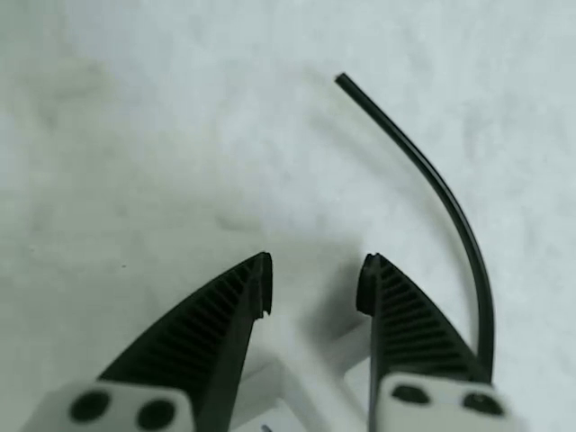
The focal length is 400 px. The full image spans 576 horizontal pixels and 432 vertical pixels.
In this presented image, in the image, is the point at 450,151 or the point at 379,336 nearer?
the point at 379,336

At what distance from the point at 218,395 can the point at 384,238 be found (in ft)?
0.24

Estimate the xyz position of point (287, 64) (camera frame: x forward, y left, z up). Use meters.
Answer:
(0.130, 0.003, 0.049)

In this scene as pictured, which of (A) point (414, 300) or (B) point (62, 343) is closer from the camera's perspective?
(A) point (414, 300)

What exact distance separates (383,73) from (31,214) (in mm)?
126

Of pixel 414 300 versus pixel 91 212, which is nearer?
pixel 414 300

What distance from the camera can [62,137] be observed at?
0.443 feet

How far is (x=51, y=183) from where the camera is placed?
0.14 meters

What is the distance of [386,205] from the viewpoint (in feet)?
0.44

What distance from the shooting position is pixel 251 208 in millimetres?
135

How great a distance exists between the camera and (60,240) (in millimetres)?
139

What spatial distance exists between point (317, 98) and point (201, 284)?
73mm

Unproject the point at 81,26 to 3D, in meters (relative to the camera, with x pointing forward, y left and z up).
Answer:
(0.131, 0.069, 0.061)

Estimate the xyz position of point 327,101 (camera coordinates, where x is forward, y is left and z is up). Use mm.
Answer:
(130, -10, 37)

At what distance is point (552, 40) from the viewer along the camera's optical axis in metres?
0.12

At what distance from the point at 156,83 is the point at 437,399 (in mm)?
120

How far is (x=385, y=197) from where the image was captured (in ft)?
0.44

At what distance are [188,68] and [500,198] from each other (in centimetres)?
10.9

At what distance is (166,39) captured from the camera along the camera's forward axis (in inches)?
5.15

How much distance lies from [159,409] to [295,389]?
7.9 centimetres

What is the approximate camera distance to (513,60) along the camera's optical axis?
127mm
